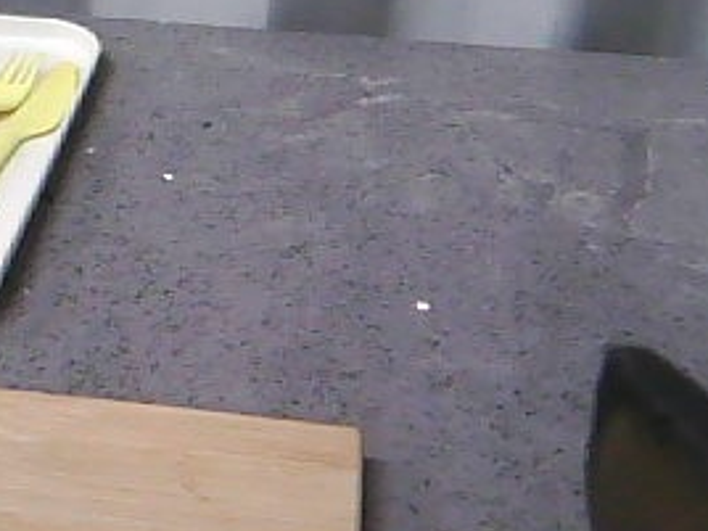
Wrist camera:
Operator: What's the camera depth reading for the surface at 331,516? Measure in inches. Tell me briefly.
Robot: The scene depth at the surface at 331,516 is 15.7 in.
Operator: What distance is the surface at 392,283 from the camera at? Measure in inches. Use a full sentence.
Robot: Judging by eye, the surface at 392,283 is 20.8 in from the camera.
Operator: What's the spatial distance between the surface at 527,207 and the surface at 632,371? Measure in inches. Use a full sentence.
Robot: The estimated distance from the surface at 632,371 to the surface at 527,207 is 18.8 in.
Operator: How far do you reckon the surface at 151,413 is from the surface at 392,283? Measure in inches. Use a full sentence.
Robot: The estimated distance from the surface at 392,283 to the surface at 151,413 is 5.4 in.
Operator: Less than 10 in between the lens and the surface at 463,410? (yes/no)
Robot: No.
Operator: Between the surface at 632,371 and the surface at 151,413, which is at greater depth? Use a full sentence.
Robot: Ranking the surface at 632,371 and the surface at 151,413 by depth, the farther comes out as the surface at 151,413.
